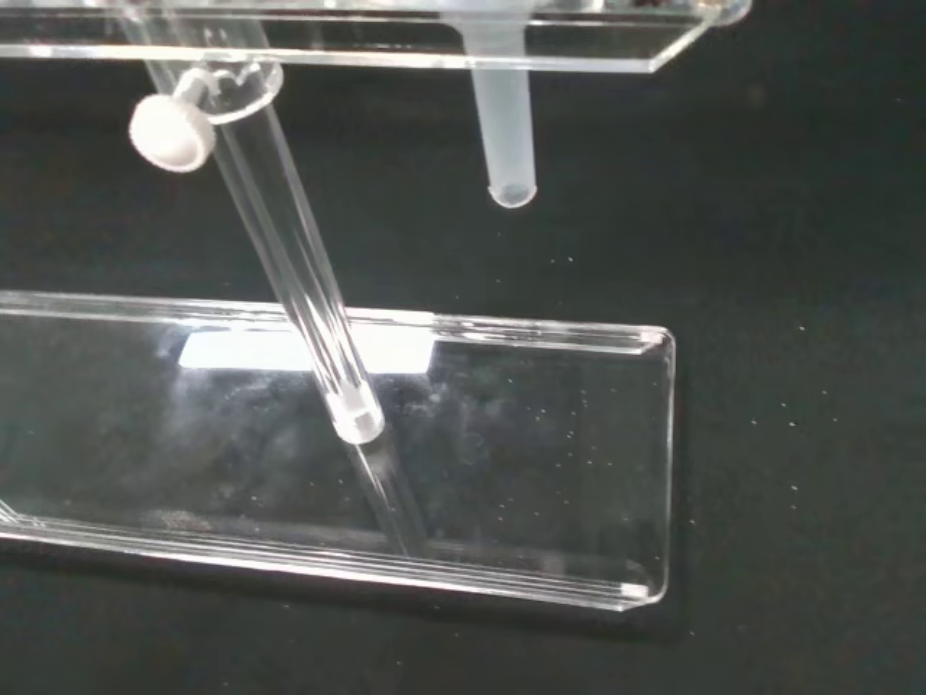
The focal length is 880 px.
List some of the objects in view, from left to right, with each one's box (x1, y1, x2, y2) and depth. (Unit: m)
clear acrylic rack: [0, 0, 749, 611], 0.291 m
white round cap: [129, 94, 216, 172], 0.157 m
clear plastic tube: [214, 104, 385, 445], 0.185 m
translucent white test tube: [444, 13, 537, 208], 0.171 m

